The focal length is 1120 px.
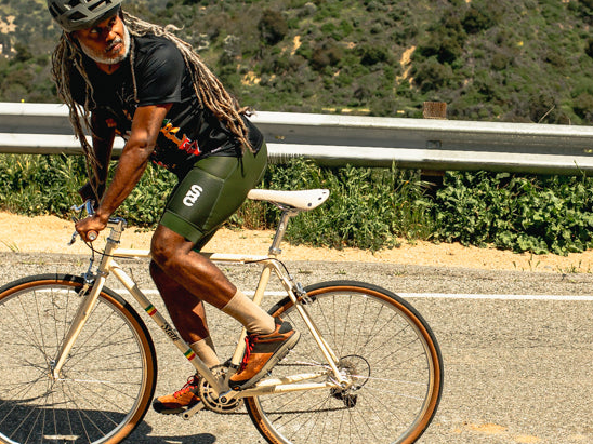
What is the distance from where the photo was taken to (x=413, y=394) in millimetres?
4726

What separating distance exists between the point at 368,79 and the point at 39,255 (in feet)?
168

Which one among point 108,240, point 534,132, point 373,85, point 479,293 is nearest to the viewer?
point 108,240

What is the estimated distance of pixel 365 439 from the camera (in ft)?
15.8

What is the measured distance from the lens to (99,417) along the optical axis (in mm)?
4832

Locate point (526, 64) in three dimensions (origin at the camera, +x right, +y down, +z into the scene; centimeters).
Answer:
(1233, -849, 5937)

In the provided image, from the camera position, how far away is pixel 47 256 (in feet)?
26.4

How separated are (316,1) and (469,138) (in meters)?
61.7

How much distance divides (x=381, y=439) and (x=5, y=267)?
12.4 ft

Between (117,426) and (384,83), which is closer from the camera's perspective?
(117,426)

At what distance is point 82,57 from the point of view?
4.47m

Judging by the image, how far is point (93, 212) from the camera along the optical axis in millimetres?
4476

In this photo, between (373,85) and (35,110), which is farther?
(373,85)

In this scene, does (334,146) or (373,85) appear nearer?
(334,146)

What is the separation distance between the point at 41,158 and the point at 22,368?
5.32 m

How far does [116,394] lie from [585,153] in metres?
5.36

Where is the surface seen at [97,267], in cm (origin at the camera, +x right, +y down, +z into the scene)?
(-79, 18, 459)

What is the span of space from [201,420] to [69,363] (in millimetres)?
788

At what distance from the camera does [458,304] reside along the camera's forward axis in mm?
7132

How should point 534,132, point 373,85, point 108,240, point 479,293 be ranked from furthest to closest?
1. point 373,85
2. point 534,132
3. point 479,293
4. point 108,240

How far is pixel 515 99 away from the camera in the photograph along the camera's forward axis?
54583 mm

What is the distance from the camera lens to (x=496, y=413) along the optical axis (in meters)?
5.28

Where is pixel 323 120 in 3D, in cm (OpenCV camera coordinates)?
(22, -83, 915)
